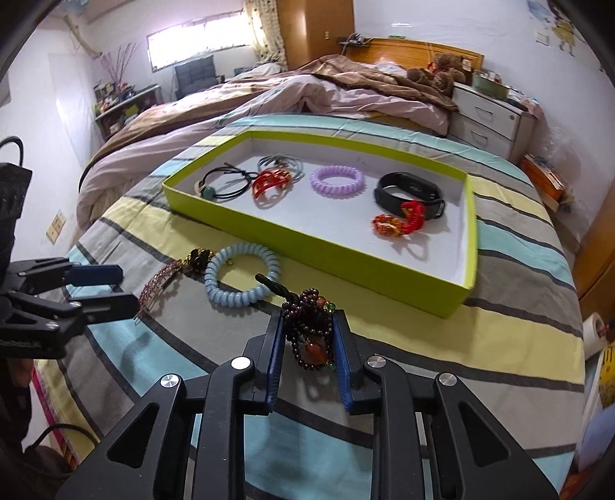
If I drew a straight line from the surface at (398, 154) to the surface at (366, 182), how long would it be?
a) 3 in b) 2 in c) 1 in
Answer:
b
Give the 3D distance separating the surface at (240, 295) and the surface at (171, 147).
a) 14 in b) 8 in c) 26 in
Answer:
c
distance camera the surface at (488, 234)
a) 9 in b) 7 in
Answer:
b
